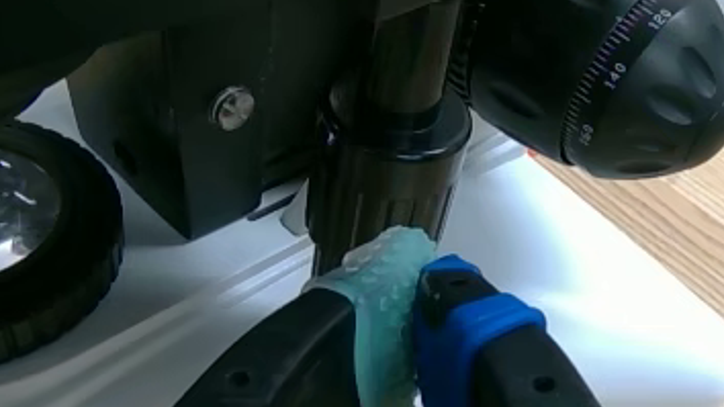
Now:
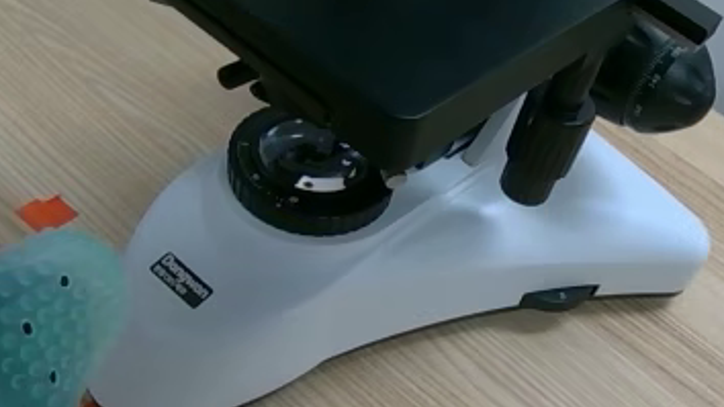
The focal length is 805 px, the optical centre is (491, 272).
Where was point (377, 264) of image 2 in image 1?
out of view
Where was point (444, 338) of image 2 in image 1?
out of view
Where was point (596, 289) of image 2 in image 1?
out of view
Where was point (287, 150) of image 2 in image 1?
out of view
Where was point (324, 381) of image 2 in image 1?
out of view
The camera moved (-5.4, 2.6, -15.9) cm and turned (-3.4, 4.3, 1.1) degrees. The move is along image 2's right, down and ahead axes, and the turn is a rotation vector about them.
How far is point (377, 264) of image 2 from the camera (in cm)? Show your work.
In image 1: out of view, so can't triangulate
Estimated depth ≈ 31.3 cm
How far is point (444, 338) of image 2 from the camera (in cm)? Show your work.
In image 1: out of view, so can't triangulate
Estimated depth ≈ 37.5 cm
